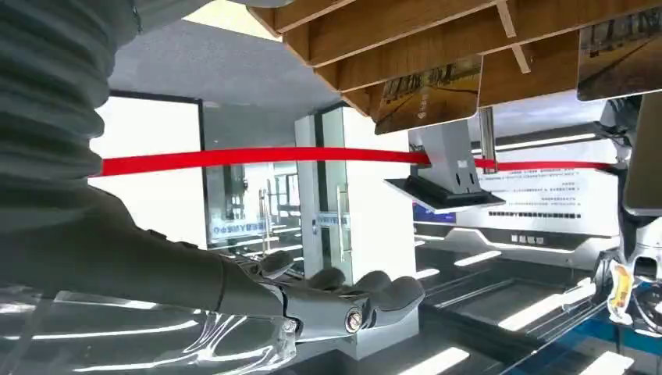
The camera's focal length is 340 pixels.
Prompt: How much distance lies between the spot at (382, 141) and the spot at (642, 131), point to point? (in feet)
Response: 12.3

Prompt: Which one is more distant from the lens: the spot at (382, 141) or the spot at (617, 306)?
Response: spot at (382, 141)

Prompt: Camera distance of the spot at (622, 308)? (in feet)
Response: 5.5

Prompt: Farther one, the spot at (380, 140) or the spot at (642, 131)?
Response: spot at (380, 140)

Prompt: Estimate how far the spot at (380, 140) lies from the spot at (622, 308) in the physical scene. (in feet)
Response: 8.5

